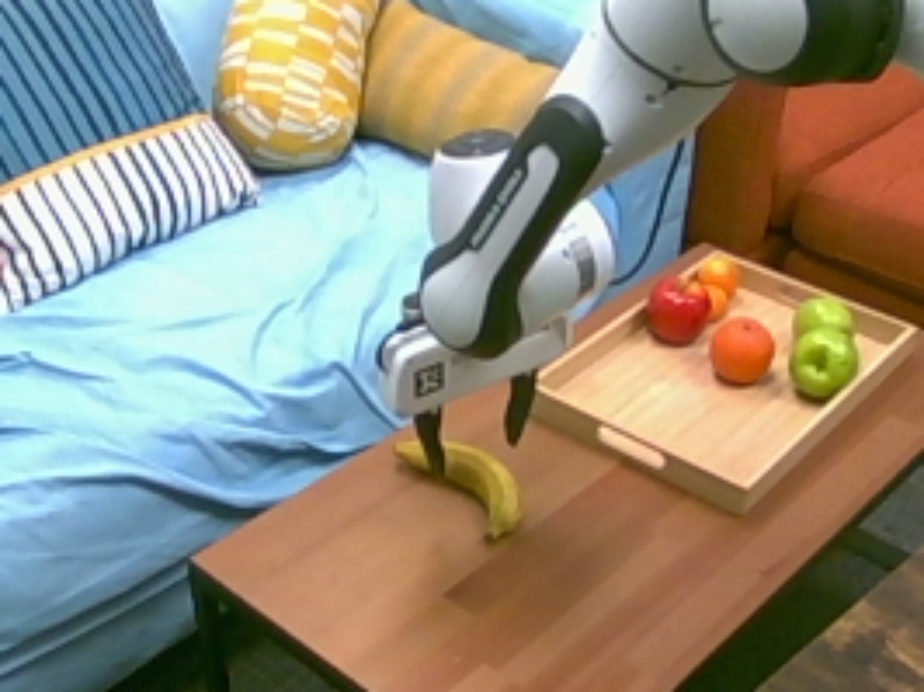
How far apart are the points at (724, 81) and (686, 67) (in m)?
0.036
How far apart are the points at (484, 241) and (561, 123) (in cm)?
12.1
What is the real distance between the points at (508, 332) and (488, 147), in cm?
17.5
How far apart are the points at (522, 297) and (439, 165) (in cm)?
16.3
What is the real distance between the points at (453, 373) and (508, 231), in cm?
26.9
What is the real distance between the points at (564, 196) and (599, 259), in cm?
15.8
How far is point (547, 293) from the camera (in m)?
1.108
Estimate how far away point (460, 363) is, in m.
1.281
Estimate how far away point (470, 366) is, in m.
1.288
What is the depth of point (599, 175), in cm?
99.0
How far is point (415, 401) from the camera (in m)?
1.271
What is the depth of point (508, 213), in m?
1.029
